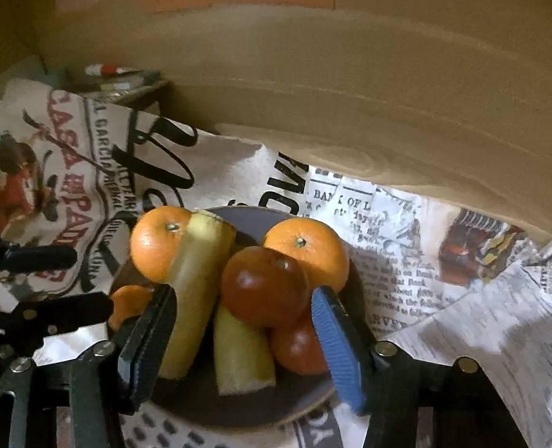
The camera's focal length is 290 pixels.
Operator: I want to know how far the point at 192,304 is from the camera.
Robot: 16.3 cm.
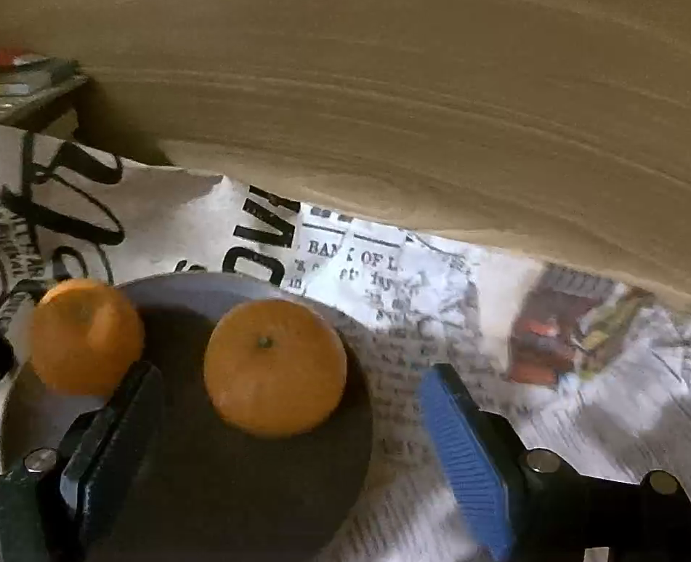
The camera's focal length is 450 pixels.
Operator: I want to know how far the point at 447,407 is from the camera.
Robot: 9.9 cm.
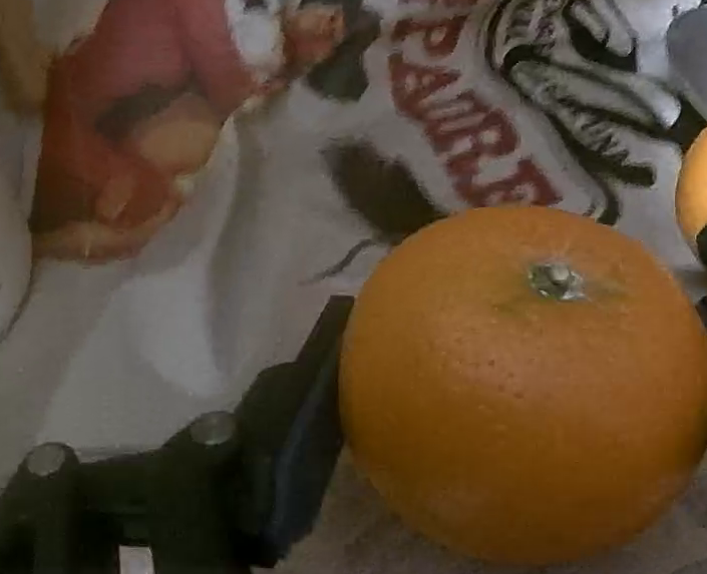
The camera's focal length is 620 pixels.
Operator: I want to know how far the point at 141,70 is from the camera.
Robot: 22.5 cm.
